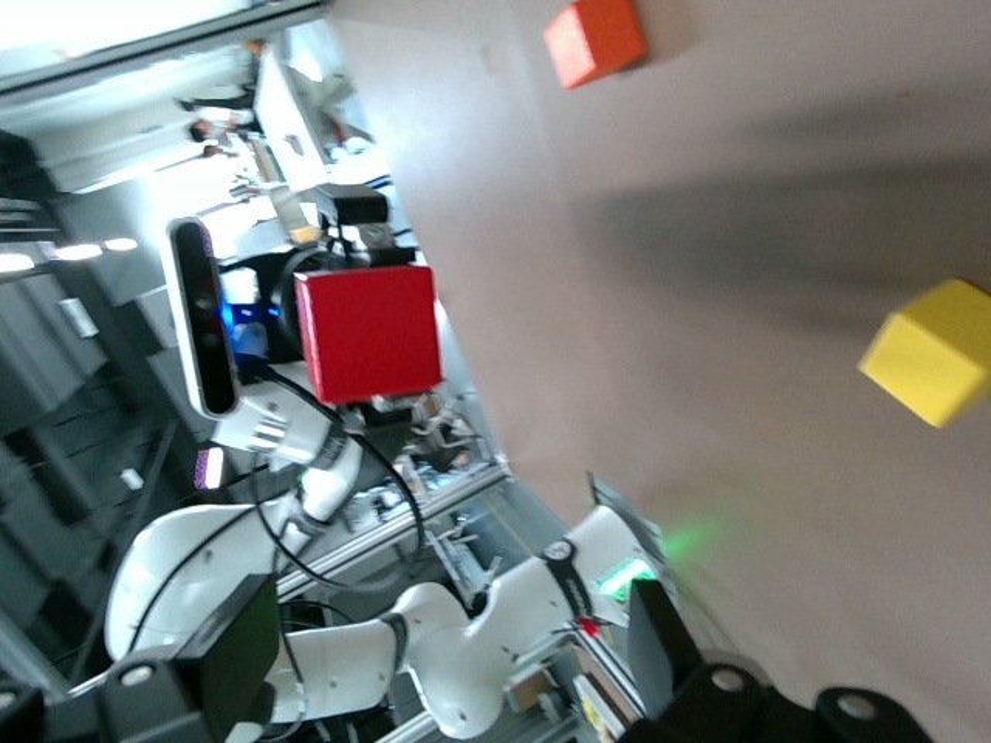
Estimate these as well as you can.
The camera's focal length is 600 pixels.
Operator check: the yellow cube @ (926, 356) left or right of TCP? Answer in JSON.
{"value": "right"}
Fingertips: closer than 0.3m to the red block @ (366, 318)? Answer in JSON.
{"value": true}
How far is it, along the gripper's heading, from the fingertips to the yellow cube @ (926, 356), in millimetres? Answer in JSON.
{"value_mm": 144}
